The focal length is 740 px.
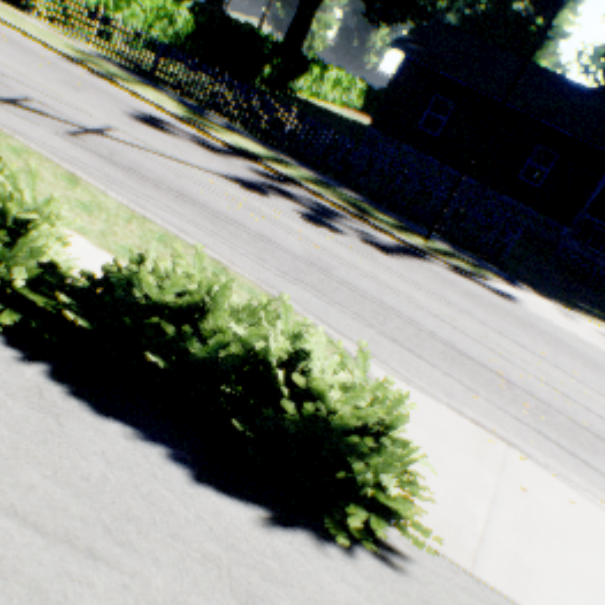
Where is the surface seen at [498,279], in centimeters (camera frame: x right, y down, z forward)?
(492, -52, 1949)

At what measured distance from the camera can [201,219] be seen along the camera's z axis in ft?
40.3

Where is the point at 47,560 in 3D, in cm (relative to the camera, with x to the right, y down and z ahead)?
(-152, 153, 414)

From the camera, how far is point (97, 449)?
17.5 ft

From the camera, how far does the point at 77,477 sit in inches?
194

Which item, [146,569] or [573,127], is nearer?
[146,569]

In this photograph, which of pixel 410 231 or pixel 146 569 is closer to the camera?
pixel 146 569

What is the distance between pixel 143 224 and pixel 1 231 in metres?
4.19

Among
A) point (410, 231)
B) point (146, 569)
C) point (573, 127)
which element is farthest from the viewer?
point (573, 127)

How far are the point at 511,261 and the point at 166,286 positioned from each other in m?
19.8

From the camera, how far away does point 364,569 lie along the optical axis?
557cm

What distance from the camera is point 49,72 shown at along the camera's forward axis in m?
17.8

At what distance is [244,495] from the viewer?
18.7ft

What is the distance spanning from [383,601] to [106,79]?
18409 mm

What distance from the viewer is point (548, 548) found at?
722 cm

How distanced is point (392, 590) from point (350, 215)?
1406cm

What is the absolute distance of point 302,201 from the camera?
58.1 ft

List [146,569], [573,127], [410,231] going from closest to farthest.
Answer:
1. [146,569]
2. [410,231]
3. [573,127]

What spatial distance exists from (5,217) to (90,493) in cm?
276

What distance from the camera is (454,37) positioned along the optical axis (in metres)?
37.2

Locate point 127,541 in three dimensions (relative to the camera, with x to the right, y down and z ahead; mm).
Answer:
(-1146, 1563, 4606)

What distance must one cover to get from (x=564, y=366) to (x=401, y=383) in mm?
6190
